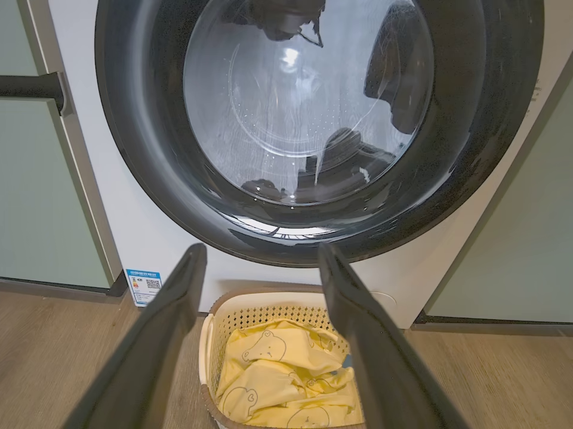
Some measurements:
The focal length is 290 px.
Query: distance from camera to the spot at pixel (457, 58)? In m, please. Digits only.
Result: 0.307
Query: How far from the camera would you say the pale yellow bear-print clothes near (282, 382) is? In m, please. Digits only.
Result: 0.415
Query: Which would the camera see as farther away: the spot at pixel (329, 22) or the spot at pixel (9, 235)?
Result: spot at pixel (9, 235)
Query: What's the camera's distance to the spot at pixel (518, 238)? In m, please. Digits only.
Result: 0.483
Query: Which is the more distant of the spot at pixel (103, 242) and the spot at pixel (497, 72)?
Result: spot at pixel (103, 242)
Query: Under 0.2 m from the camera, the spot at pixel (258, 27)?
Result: No
